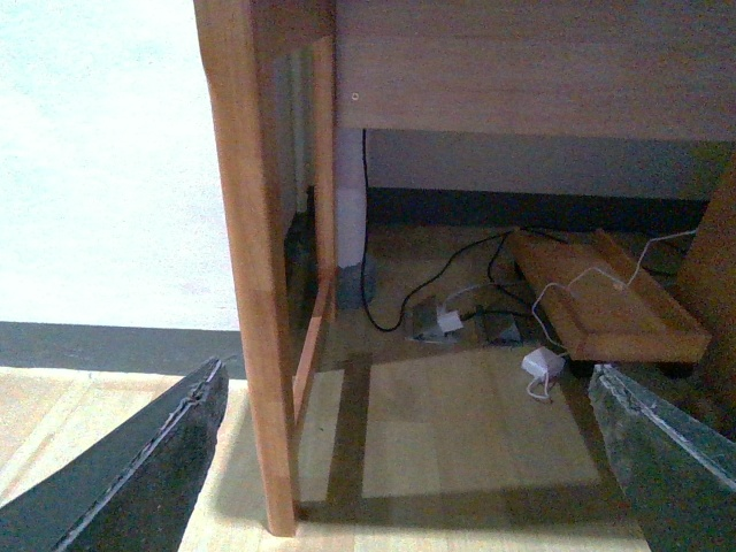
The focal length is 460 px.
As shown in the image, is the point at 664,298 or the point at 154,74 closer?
the point at 154,74

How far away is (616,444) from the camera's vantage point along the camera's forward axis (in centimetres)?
9.2

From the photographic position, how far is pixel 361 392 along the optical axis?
832 millimetres

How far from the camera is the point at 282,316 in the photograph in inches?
16.87

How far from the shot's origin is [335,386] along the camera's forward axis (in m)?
0.841

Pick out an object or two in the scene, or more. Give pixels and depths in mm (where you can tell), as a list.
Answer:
- low wooden stand [610, 305]
- white adapter [542, 365]: 870 mm

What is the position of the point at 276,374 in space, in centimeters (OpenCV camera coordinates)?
(-8.9, 9.0, 44.9)

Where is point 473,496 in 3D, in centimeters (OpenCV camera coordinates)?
(15.0, 30.4, 65.1)

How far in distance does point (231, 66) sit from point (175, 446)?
0.947ft

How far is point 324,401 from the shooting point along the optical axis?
809mm

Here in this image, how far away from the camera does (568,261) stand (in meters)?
0.963

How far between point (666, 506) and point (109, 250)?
0.772 m

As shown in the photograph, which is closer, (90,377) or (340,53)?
(340,53)

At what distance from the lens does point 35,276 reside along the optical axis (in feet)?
2.389

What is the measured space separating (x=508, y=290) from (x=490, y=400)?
1.273ft

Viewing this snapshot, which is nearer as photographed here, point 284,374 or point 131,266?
point 284,374

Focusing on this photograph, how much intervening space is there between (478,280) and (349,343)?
406 mm

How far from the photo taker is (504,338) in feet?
3.169
